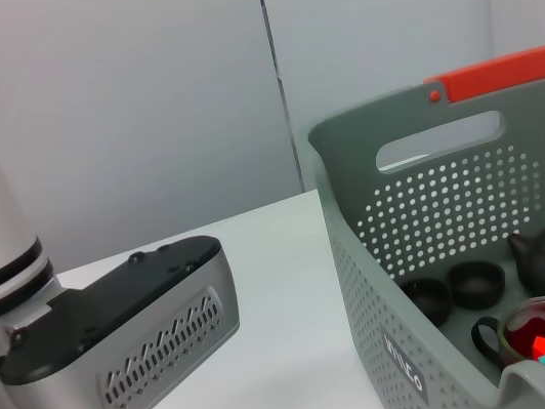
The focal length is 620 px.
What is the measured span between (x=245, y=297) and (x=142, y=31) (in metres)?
0.35

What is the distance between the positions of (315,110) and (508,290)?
0.39m

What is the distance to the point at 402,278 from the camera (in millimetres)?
533

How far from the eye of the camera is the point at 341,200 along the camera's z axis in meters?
0.48

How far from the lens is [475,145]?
1.655 feet

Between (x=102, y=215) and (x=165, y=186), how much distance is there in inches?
3.60

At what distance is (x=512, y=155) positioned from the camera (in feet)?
1.68

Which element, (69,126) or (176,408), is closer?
(176,408)

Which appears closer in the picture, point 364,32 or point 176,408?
point 176,408

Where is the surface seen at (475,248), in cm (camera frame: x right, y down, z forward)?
(17.9, 3.9, 54.1)

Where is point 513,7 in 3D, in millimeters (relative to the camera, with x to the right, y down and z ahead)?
(280, -229, 716)

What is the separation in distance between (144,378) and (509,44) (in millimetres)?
654

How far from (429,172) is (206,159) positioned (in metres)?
0.40

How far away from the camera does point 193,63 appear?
77.5cm

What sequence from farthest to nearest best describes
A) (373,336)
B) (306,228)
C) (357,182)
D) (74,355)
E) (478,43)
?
(478,43)
(306,228)
(357,182)
(373,336)
(74,355)

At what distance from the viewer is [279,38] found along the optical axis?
0.78 meters

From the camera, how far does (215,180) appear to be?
84.9 cm

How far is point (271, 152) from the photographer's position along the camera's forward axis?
0.84 metres

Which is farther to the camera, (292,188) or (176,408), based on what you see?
(292,188)

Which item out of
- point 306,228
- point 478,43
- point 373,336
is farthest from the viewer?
point 478,43

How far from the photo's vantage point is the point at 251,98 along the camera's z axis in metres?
0.81

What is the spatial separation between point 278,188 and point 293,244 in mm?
203

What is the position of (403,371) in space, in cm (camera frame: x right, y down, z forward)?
(7.4, 9.4, 34.8)
